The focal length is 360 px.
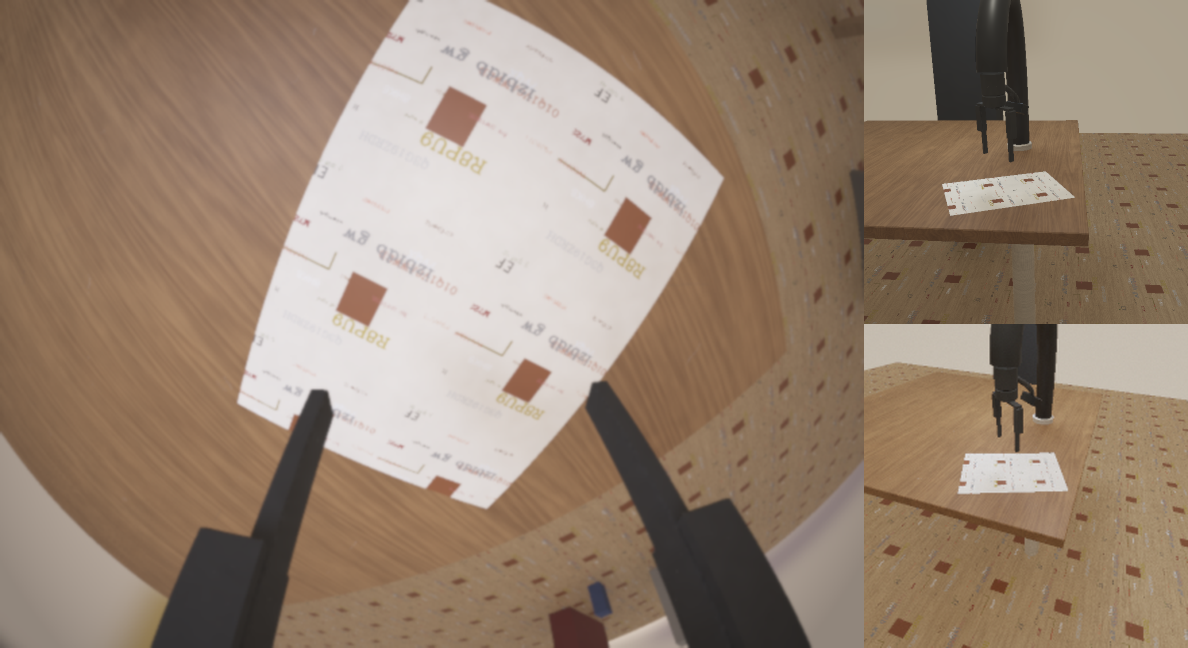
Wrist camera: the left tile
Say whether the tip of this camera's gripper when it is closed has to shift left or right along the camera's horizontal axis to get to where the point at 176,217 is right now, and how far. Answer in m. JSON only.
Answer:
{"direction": "left", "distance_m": 0.172}

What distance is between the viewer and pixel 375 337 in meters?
0.21

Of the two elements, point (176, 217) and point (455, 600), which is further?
point (455, 600)

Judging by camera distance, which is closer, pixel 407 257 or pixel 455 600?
pixel 407 257

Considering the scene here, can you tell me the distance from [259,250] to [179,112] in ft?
0.35

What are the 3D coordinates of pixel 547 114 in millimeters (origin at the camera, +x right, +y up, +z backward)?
(59, 108, -157)

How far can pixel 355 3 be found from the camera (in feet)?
0.44

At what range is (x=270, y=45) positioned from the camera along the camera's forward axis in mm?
142

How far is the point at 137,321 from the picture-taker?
0.687 ft

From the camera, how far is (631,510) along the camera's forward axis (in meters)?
1.52

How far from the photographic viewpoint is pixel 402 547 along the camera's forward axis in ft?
0.95

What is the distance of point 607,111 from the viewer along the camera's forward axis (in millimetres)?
153

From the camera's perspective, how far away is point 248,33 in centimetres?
13.8

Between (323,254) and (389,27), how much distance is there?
0.428 ft

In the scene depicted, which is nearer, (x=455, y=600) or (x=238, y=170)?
(x=238, y=170)

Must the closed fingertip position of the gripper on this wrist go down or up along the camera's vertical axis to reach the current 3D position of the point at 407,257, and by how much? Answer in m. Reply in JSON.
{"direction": "up", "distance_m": 0.061}

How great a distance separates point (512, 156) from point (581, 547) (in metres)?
2.16

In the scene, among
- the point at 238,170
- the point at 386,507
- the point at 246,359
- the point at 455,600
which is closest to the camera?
the point at 238,170

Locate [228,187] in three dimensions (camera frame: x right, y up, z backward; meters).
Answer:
(-0.117, 0.079, -0.174)

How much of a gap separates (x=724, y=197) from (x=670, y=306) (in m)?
0.08

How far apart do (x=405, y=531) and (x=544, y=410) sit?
0.555 ft

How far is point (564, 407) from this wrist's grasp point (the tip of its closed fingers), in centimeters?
13.4

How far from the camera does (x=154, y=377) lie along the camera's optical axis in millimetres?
228

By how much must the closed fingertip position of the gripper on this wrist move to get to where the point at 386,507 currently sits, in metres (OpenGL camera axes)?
(-0.047, -0.123, -0.149)

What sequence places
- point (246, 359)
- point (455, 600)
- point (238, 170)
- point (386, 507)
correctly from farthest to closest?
point (455, 600)
point (386, 507)
point (246, 359)
point (238, 170)

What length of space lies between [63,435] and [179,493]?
0.23 metres

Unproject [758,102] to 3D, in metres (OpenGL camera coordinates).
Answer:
(1.241, 0.842, -0.763)
